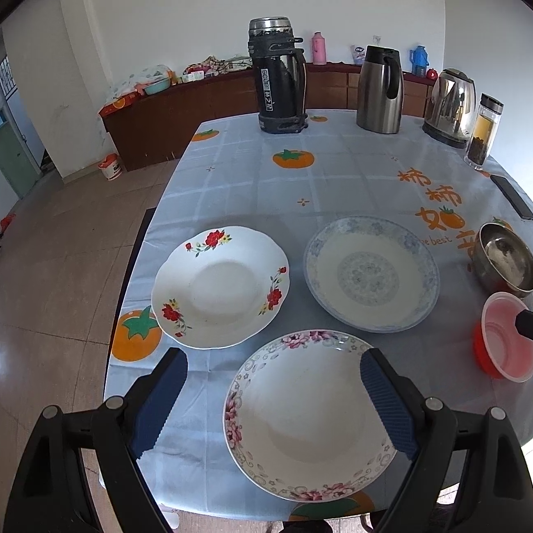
To fix the centring error on the blue-patterned plate located at [368, 271], should the camera be rotated right or left?
Options: left | right
=> right
In a list sorted by increasing x-coordinate, would an object exactly at the image centre come before or after the kettle located at [450, 106]?
Options: before | after
=> before
